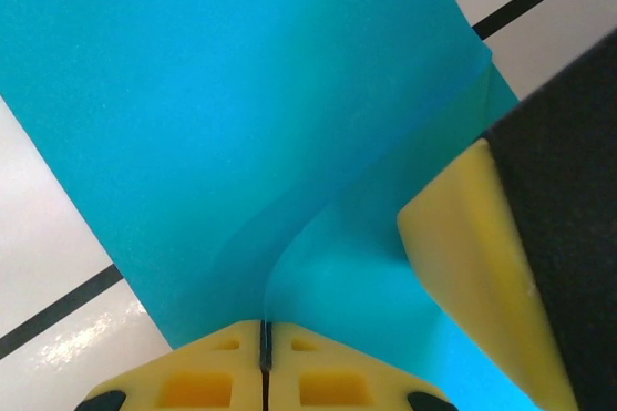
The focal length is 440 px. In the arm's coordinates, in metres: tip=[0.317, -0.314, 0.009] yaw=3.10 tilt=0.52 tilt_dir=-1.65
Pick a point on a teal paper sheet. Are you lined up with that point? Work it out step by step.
Teal paper sheet: pixel (238, 88)
Spot straight below the gripper: (266, 341)
Error right in the image ≈ -0.006 m
Error up in the image ≈ 0.055 m
Image right, in the arm's axes = (cos(yaw), sin(yaw)) = (cos(3.10), sin(3.10)) = (-0.999, 0.042)
Image up, in the arm's axes = (-sin(yaw), cos(yaw)) = (-0.042, -0.999)
Move = error right × image right + error up × image up = -0.006 × (-0.999, 0.042) + 0.055 × (-0.042, -0.999) = (0.004, -0.055) m
Goal = tip + move = (0.317, -0.314) + (0.004, -0.055) = (0.321, -0.369) m
Length of the move = √(0.004² + (-0.055)²) = 0.055 m
Lined up (within 0.02 m)? 0.055 ≥ 0.02, so no
